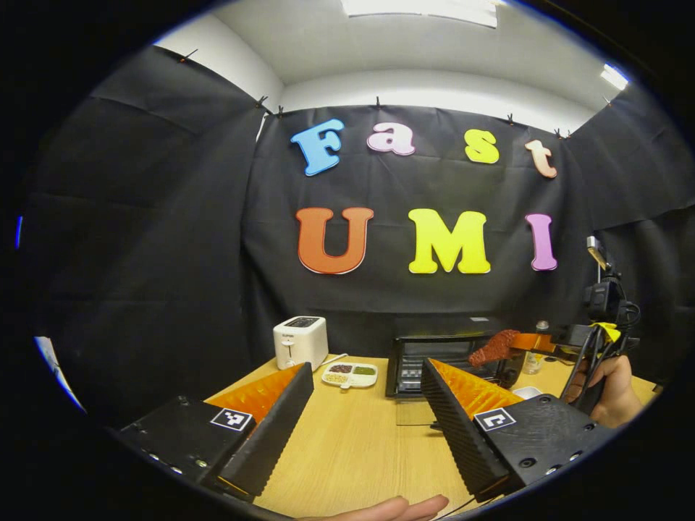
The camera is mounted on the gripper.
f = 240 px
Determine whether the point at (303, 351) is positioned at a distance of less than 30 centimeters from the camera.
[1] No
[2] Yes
1

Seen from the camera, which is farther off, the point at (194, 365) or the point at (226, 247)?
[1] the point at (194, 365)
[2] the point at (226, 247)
2

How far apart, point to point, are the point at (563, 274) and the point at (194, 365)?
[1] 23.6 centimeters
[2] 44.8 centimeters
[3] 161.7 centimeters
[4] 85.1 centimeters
3

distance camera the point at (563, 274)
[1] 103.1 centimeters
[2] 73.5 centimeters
2

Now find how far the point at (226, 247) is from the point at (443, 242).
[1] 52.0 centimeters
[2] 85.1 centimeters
2

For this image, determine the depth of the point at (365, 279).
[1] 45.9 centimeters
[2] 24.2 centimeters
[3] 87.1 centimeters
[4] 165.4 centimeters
3

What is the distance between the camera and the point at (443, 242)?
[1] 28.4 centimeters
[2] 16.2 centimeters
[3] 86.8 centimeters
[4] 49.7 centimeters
3

